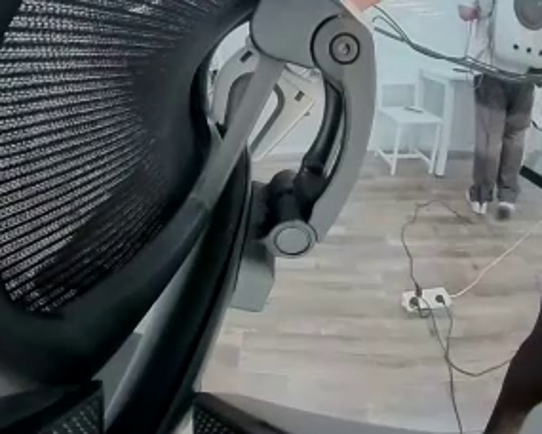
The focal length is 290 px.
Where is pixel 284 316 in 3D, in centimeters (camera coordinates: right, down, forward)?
(7.4, 44.0, 128.4)

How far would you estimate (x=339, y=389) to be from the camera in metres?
1.018

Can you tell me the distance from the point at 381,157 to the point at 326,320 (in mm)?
1755

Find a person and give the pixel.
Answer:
(503,118)

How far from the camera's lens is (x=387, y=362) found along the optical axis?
3.638 ft

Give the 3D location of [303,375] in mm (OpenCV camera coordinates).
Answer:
(155, 597, 1057)

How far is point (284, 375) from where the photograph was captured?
3.456ft

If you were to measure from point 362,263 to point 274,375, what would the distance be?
766 mm

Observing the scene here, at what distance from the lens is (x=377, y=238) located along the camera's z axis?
1722mm

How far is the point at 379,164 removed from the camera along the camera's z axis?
2.477 metres

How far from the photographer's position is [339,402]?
3.195 feet

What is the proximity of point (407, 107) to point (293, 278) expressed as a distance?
1.910 meters

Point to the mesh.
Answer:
[97, 118]

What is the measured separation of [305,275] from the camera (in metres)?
1.501

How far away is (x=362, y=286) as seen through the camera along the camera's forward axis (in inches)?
56.43
